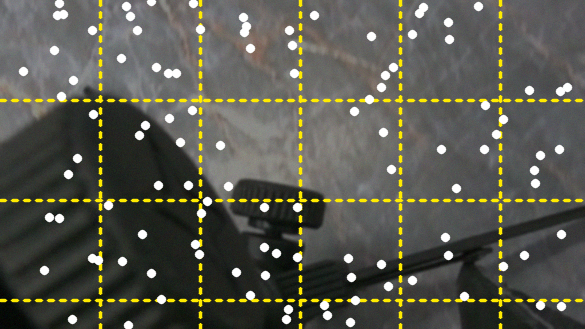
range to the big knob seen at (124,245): 4.9 cm
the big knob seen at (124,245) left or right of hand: Left
